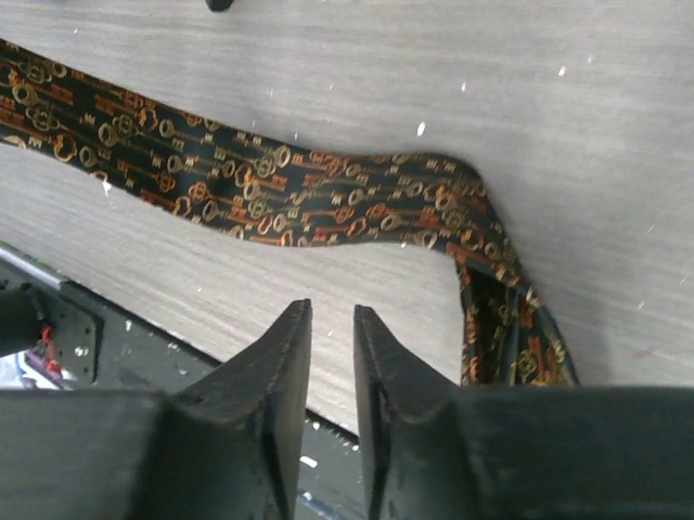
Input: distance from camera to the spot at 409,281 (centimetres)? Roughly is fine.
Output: 27
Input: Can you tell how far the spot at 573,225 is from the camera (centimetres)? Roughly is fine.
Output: 22
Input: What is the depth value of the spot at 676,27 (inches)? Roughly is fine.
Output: 8
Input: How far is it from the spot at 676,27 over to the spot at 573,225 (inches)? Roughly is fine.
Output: 3
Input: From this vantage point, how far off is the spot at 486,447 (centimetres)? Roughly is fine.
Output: 3
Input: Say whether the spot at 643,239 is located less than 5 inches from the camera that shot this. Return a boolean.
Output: false
